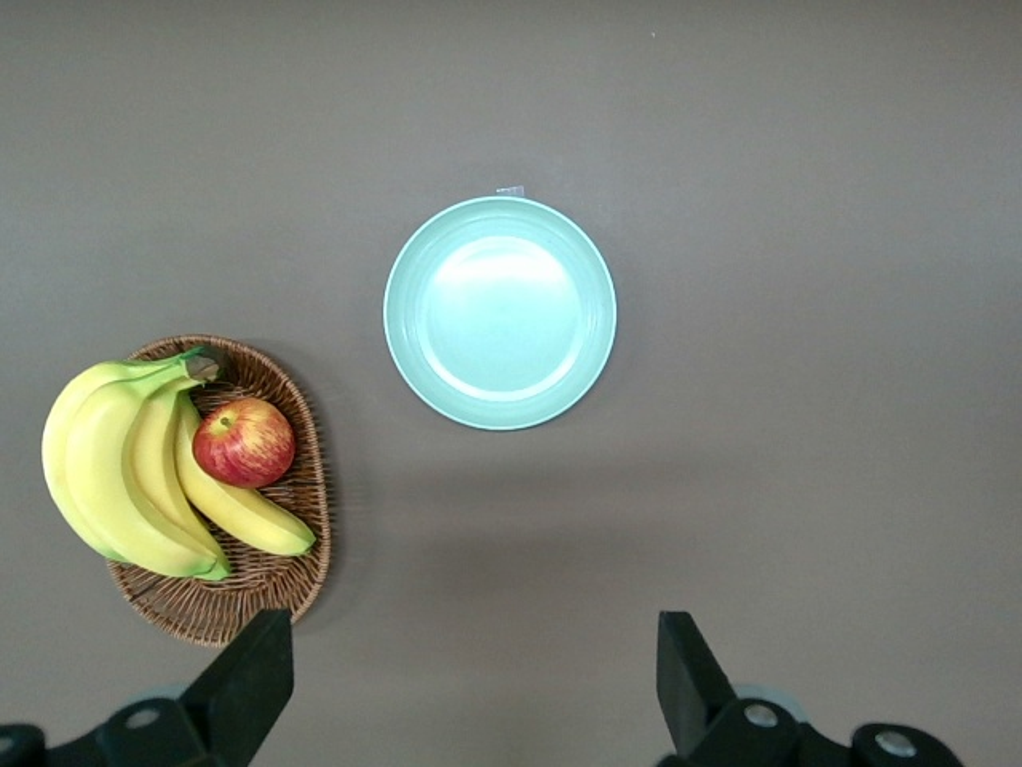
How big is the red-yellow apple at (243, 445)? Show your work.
True size ~ 7.3 cm
Edge pixels: (213, 476), (279, 411)
Size in pixels = sqrt((279 - 213)**2 + (476 - 411)**2) = 93 px
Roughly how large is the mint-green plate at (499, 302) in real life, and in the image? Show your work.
True size ~ 19.7 cm
Edge pixels: (499, 197), (499, 429)
Size in pixels = 429 - 197 = 232 px
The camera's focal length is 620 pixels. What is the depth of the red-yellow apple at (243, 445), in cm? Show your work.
Depth = focal length * true size / size in pixels = 620 * 7.3 / 93 = 48.7 cm
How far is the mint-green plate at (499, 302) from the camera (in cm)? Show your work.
Depth = focal length * true size / size in pixels = 620 * 19.7 / 232 = 52.6 cm
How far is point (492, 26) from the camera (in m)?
0.527
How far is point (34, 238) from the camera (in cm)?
55.0
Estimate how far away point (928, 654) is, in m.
0.572
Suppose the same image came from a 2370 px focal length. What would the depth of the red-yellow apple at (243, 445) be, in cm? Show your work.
Depth = focal length * true size / size in pixels = 2370 * 7.3 / 93 = 186.0 cm
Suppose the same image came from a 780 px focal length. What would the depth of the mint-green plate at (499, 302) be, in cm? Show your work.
Depth = focal length * true size / size in pixels = 780 * 19.7 / 232 = 66.2 cm
